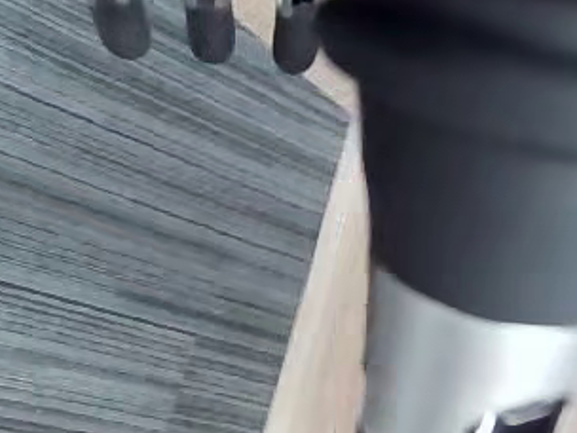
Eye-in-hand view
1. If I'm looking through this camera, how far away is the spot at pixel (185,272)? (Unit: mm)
615 millimeters
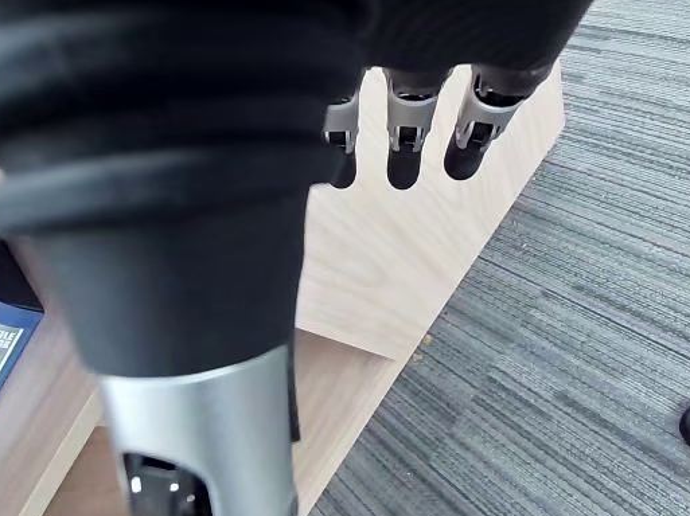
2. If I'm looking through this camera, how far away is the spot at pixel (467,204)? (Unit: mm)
522 millimeters
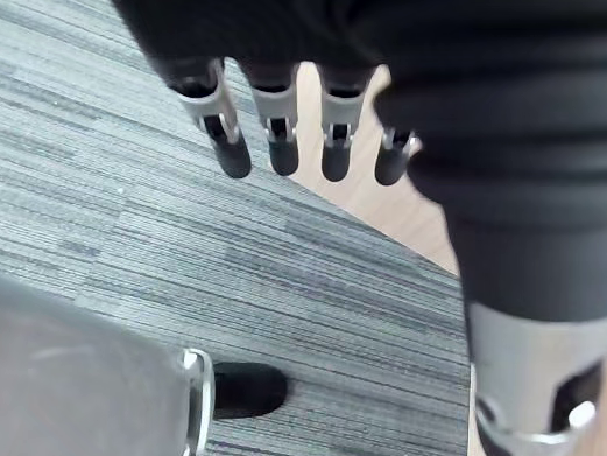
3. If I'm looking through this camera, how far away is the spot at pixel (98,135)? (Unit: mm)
561 millimeters
